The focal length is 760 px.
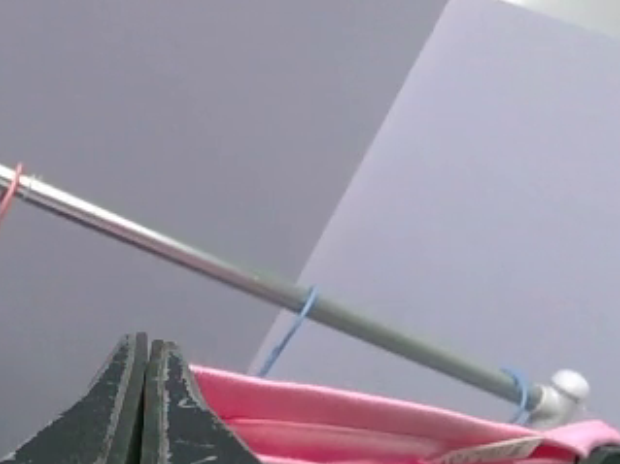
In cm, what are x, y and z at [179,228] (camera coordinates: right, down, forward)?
(-15.6, -0.5, 90.2)

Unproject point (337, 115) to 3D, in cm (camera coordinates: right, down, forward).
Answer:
(3.1, -14.6, 98.5)

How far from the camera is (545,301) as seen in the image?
33.61 inches

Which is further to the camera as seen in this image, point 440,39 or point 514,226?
point 440,39

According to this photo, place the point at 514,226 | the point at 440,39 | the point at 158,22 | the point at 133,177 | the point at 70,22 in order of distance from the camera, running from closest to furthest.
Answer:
1. the point at 70,22
2. the point at 158,22
3. the point at 133,177
4. the point at 514,226
5. the point at 440,39

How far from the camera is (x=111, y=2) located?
0.716m

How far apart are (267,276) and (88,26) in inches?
13.06

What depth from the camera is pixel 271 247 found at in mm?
1021

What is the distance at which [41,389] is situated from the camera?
0.877m

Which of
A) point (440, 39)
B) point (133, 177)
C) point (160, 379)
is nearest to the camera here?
point (160, 379)

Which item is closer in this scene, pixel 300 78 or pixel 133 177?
pixel 133 177

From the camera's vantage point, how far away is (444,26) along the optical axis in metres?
1.013

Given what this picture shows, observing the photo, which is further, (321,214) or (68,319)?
(321,214)

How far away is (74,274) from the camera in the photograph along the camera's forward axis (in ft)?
2.728

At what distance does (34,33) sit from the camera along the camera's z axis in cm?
67.7

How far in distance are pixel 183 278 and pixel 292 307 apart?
0.414m

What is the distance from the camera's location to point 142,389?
10.9 centimetres

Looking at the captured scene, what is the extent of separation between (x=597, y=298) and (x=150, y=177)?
48.3 centimetres

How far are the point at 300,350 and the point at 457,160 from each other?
331 millimetres

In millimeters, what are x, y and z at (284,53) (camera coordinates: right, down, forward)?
(-31, -203, 883)

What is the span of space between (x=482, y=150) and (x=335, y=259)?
237mm

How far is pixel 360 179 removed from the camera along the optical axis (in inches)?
41.16

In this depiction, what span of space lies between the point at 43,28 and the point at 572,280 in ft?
1.934
